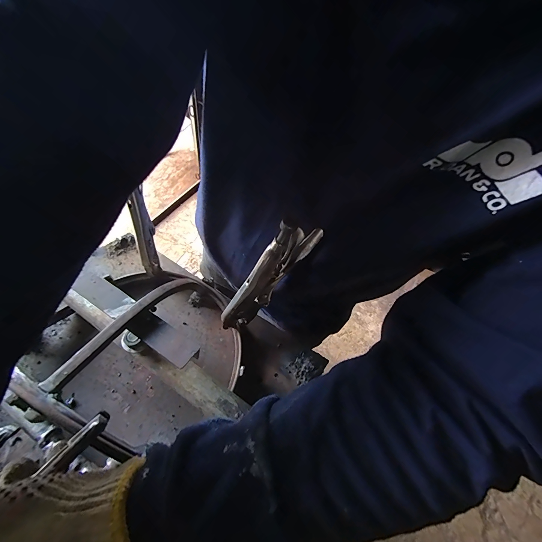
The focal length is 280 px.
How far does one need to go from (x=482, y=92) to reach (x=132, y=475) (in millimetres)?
252

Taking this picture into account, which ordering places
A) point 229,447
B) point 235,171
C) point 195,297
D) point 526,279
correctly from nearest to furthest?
1. point 526,279
2. point 229,447
3. point 235,171
4. point 195,297

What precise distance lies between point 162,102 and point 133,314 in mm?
171

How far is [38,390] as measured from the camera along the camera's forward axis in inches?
7.88

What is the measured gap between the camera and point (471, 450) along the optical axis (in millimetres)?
139

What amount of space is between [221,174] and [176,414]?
10.10 inches

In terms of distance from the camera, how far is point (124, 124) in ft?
0.558

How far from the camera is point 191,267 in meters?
1.375

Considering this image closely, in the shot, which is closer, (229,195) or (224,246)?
(229,195)

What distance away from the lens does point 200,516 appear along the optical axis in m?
0.134

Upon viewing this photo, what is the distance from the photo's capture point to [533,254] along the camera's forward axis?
5.36 inches

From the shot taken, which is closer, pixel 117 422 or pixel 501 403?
pixel 501 403

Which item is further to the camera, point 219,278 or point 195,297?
point 219,278

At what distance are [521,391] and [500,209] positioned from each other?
0.086 meters

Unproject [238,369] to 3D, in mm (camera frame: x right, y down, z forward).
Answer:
(-37, 113, 318)

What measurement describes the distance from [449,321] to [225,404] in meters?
0.210

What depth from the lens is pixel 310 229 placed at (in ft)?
0.802

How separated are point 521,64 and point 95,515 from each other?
0.877ft

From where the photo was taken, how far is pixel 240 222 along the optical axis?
27.4 centimetres

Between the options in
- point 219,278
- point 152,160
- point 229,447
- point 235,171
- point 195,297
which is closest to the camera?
point 229,447

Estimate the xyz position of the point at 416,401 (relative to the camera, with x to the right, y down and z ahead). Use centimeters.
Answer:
(8.3, 7.5, 15.9)

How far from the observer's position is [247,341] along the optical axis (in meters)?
0.349

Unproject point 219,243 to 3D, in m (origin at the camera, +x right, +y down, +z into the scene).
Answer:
(-0.058, -0.031, 0.313)
